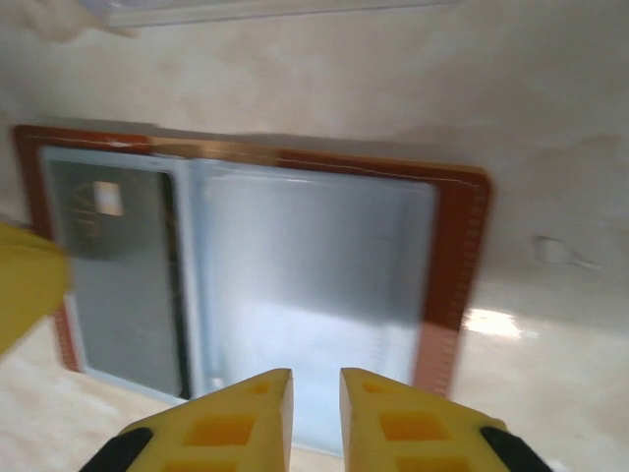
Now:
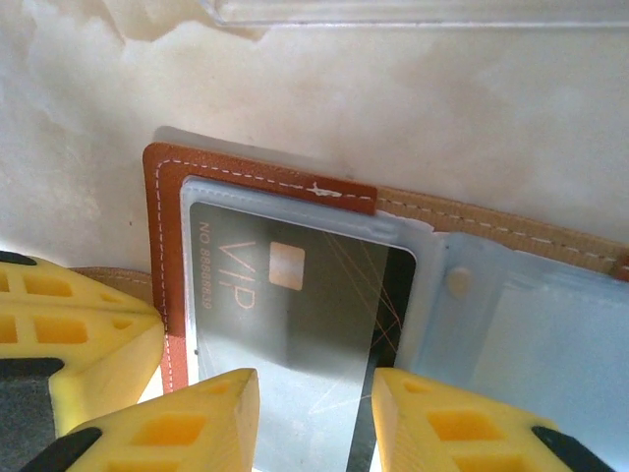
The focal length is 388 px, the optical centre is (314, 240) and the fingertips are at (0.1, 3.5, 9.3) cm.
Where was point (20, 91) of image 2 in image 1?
out of view
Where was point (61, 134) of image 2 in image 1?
[4, 116]
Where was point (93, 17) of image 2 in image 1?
[26, 28]
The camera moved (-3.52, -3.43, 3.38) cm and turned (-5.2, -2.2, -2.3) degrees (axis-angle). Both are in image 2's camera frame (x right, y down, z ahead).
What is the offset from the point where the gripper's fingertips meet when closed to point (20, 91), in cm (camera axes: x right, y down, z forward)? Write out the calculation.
In image 1: out of view, so can't triangulate
Depth by eye ≈ 10.5 cm
Right of the camera ≈ -8.1 cm
Down from the camera ≈ -4.1 cm
Offset = (right, down, depth) - fingertips = (-8.1, -4.1, 10.5) - (0.1, 3.5, 9.3) = (-8.2, -7.6, 1.2) cm
Between the fingers? no
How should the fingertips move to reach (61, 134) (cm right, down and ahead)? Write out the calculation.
In image 1: (4, 116)
Lens distortion: small
Corrected for the turn = (4, 116) rotated by (5.2, 2.2, 2.3) degrees = (23, 68)
Disparity in y = 68 - 134 = -66 px
Pixels from centre = 68 - 240 = -172 px
Depth = (focal length · move down - pixels from centre · move ahead) / disparity = (388 · (-3.43) - (-172) · 3.38) / (-66) = (-1330.84 - (-581.36)) / (-66) = -749.48 / (-66) = 11.4 cm
Right of the camera = (x - centre x) · depth / focal length = (61 - 314) · 11.4 / 388 = -7.4 cm
Down from the camera = (y - centre y) · depth / focal length = (134 - 240) · 11.4 / 388 = -3.1 cm
Offset = (right, down, depth) - fingertips = (-7.4, -3.1, 11.4) - (0.1, 3.5, 9.3) = (-7.5, -6.6, 2.1) cm
Between the fingers? no
